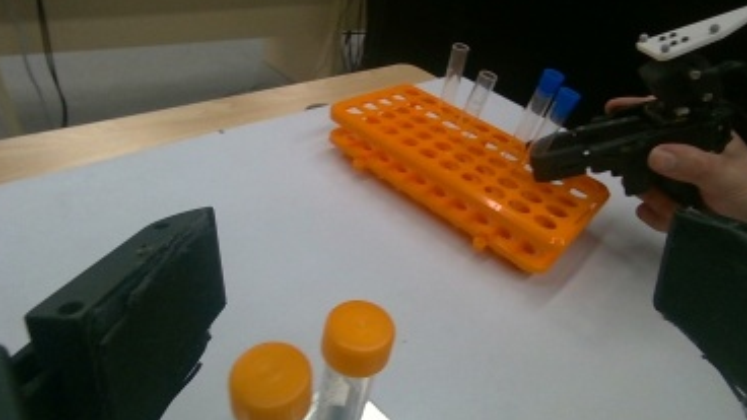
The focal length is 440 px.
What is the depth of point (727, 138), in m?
0.309
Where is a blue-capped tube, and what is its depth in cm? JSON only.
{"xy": [551, 78], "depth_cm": 34.5}
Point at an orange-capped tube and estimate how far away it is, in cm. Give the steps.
Position in the image: (270, 372)
Edge pixels: (230, 399), (309, 399)
Apparent size = 309 - 230 = 79 px
Physical size: about 1.9 cm
Distance = focal length * physical size / apparent size = 440 * 1.9 / 79 = 10.6 cm
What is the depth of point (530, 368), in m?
0.284
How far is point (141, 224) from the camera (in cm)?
32.0
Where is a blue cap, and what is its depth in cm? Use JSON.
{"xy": [567, 98], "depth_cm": 33.4}
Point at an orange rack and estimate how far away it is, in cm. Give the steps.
Position in the image: (435, 151)
Edge pixels: (333, 106), (574, 235)
Apparent size = sqrt((574 - 333)^2 + (235 - 106)^2) = 273 px
Physical size: about 24.2 cm
Distance = focal length * physical size / apparent size = 440 * 24.2 / 273 = 39.0 cm
